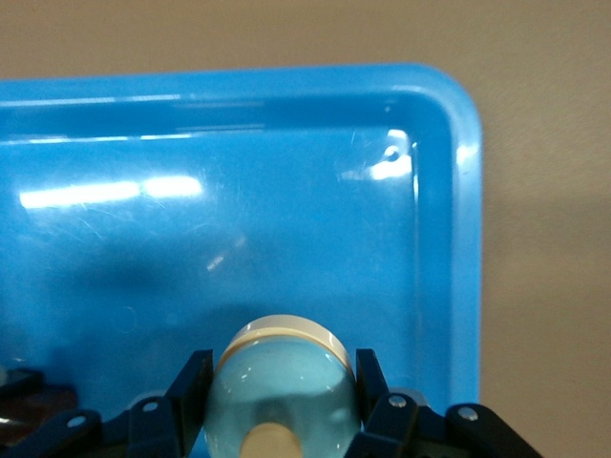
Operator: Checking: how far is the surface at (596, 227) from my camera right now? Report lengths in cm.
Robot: 20.4 centimetres
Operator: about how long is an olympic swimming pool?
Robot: an olympic swimming pool is 50 metres long.
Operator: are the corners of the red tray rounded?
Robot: the tray is actually blue, but yes, the corner you can see is rounded.
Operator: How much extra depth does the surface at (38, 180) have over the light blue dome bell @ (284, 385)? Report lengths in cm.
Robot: 8.9 centimetres
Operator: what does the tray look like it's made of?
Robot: shiny plastic
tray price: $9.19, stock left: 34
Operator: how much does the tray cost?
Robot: the tray costs $9.19.
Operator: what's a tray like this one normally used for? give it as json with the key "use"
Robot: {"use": "holding or carrying things"}
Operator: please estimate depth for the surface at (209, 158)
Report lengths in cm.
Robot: 20.9 centimetres
